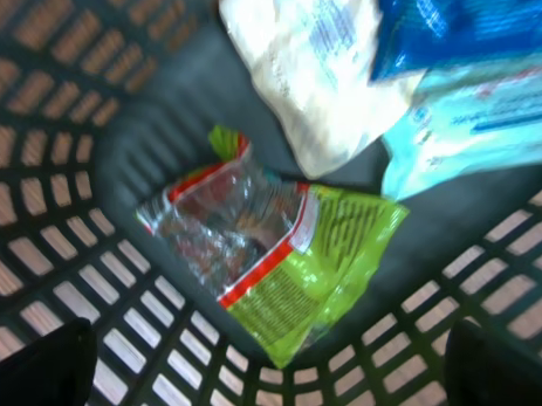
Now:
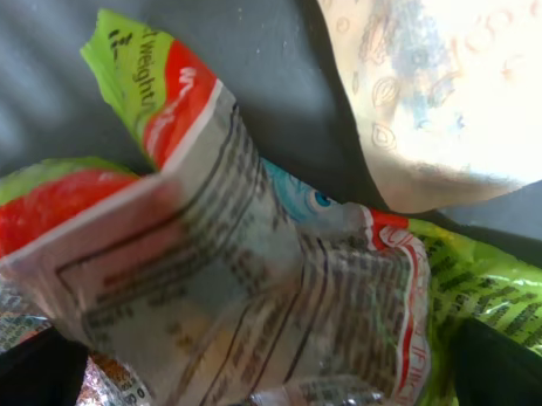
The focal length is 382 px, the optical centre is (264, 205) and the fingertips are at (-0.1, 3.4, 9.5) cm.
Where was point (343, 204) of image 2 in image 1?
[289, 181]
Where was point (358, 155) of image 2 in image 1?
[296, 159]
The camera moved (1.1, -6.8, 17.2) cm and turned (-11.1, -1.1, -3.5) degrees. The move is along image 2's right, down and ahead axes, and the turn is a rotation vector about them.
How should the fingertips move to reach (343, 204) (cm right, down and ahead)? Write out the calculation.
Same point in image 1: (289, 181)
Lens distortion: small
Without the rotation = (289, 181) rotated by (11.1, 1.1, 3.5) degrees = (301, 107)
Shift in y = 107 - 204 = -97 px
Pixels from centre = 107 - 205 = -98 px
Depth = (focal length * move down - pixels from centre * move ahead) / shift = (382 * (-6.8) - (-98) * 17.2) / (-97) = (-2597.6 - (-1685.6)) / (-97) = -912 / (-97) = 9.4 cm
Right of the camera = (x - centre x) * depth / focal length = (343 - 264) * 9.4 / 382 = 1.9 cm
Down from the camera = (y - centre y) * depth / focal length = (204 - 205) * 9.4 / 382 = 0.0 cm
From the fingertips = (right, down, depth) - fingertips = (1.9, 0.0, 9.4) - (-0.1, 3.4, 9.5) = (2.0, -3.4, -0.1) cm
Between the fingers? no
